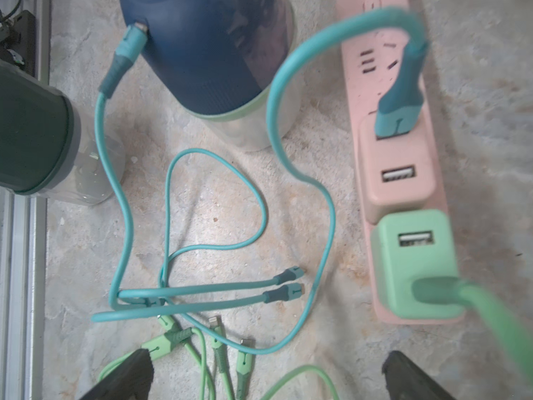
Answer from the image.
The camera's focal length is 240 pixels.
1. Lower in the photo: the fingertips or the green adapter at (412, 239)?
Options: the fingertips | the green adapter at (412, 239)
the fingertips
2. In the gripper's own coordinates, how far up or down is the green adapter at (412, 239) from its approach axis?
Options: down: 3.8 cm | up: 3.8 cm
up: 3.8 cm
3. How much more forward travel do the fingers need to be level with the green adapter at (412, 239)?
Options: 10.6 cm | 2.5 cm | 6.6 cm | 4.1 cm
2.5 cm
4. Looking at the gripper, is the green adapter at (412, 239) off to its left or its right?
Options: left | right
right
